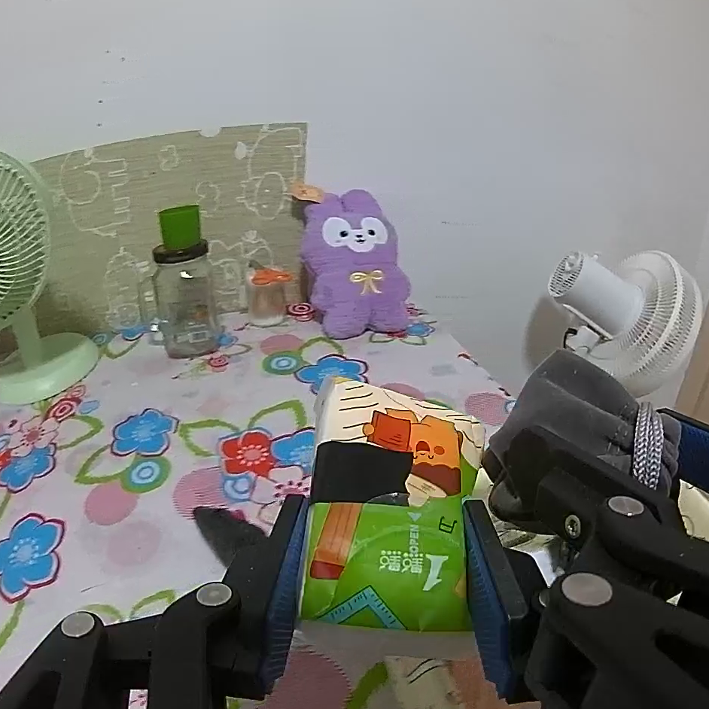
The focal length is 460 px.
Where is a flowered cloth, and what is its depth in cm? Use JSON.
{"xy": [38, 513], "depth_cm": 31.8}
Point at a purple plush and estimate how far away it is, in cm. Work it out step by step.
Location: (348, 248)
Opposite edges: (311, 273), (396, 256)
Span in pixels = sqrt((396 - 311)^2 + (273 - 256)^2) = 87 px
Actual span: about 11.9 cm
Depth = focal length * actual span / span in pixels = 460 * 11.9 / 87 = 62.9 cm
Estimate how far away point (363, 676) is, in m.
0.237
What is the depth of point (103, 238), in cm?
56.5
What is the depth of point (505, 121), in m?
0.669
